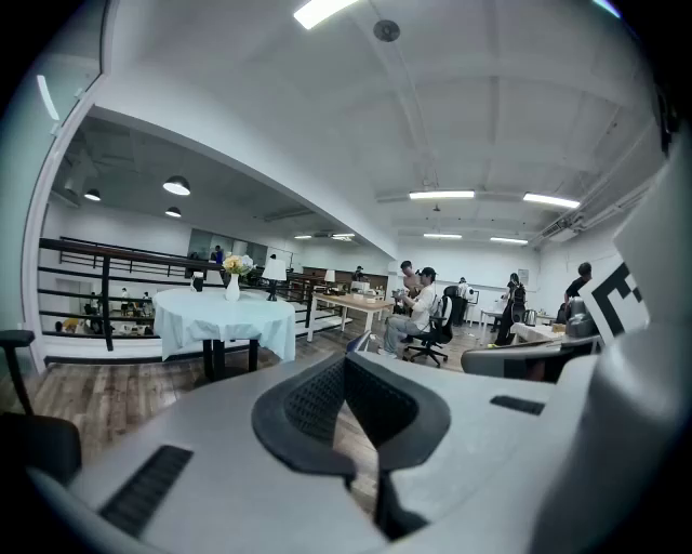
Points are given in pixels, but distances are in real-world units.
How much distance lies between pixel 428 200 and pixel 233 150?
4490 millimetres

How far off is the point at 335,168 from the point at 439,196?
2085mm

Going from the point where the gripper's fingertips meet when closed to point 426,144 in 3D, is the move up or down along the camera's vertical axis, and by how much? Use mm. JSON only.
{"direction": "up", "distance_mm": 2408}

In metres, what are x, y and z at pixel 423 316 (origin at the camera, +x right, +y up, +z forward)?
(1.084, -0.582, 2.070)

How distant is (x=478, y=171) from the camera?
2539mm

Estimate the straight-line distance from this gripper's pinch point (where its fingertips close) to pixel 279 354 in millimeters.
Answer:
969

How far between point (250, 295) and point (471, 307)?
20.482ft

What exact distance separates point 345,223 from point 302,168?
144.3cm

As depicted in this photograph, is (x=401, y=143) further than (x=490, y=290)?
No

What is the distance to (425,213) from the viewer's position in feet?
15.824

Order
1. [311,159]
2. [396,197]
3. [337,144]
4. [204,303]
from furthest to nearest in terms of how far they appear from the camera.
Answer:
[396,197], [337,144], [311,159], [204,303]

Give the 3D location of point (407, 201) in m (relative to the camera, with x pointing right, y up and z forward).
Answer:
(1.809, 2.078, 4.296)

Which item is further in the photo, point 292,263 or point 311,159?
point 292,263

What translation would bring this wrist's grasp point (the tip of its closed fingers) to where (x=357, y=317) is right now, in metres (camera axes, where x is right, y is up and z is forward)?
(0.356, -1.141, 4.265)

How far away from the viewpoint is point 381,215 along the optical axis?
194.26 inches

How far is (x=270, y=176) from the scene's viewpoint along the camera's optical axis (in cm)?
177.8

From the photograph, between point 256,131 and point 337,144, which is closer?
point 256,131

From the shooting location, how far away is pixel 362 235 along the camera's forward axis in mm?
4041

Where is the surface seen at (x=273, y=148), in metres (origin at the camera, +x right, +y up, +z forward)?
(-0.921, 1.629, 1.715)

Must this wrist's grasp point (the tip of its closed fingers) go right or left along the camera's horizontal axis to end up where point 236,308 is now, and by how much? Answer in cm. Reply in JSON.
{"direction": "left", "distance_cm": 66.8}

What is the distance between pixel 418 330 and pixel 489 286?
4.634 meters

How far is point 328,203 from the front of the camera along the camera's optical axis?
278.6 cm

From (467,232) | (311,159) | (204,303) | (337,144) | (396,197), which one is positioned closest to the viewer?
(204,303)

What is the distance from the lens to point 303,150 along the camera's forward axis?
2.132m

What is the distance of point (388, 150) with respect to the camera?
2.728 m

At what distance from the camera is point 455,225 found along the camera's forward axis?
4.862 meters

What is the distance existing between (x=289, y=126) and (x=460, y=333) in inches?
224.08
